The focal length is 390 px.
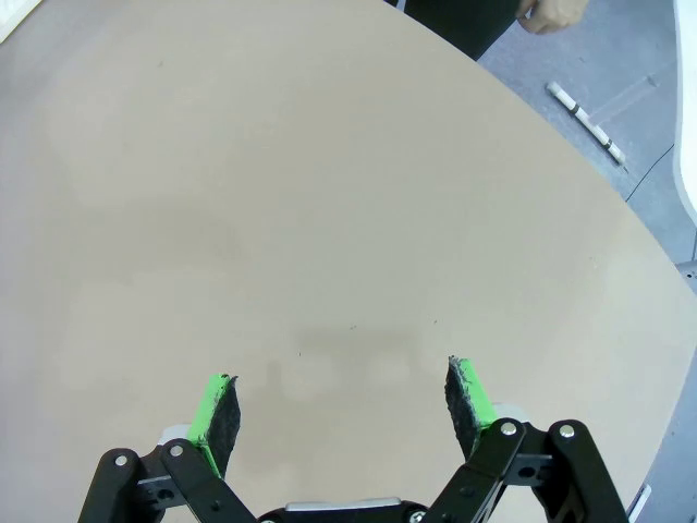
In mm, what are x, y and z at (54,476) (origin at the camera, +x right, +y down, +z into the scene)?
(-222, 156, 206)

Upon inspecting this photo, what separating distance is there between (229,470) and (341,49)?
33.2 cm

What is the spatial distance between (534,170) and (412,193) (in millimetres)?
120

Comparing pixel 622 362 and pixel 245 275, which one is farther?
pixel 622 362

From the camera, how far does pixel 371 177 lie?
0.279m

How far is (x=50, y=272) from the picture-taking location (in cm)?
22.8

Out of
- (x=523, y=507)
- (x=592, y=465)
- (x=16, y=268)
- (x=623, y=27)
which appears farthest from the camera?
(x=623, y=27)

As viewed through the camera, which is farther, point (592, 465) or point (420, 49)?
point (420, 49)

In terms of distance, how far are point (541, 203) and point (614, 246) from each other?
0.320ft

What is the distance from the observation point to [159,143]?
0.837ft

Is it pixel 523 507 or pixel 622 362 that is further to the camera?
pixel 622 362

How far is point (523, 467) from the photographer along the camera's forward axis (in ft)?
0.299

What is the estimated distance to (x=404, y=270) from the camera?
0.899 ft

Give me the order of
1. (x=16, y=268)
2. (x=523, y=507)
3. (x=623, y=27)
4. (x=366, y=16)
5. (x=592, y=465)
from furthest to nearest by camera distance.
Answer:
(x=623, y=27) > (x=366, y=16) > (x=523, y=507) > (x=16, y=268) > (x=592, y=465)

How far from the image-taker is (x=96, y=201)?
0.793 feet

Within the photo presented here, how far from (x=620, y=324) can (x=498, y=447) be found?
0.307 m

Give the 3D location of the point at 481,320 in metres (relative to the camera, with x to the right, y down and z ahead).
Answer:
(0.100, 0.038, 0.279)

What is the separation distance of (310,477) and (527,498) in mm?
186

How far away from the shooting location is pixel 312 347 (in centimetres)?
25.6

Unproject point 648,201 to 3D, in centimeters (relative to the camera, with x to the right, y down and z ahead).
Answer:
(121.1, -27.7, 123.5)

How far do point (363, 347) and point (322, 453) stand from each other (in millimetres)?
79

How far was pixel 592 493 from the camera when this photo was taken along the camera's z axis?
0.067m

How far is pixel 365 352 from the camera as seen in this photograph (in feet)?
0.858
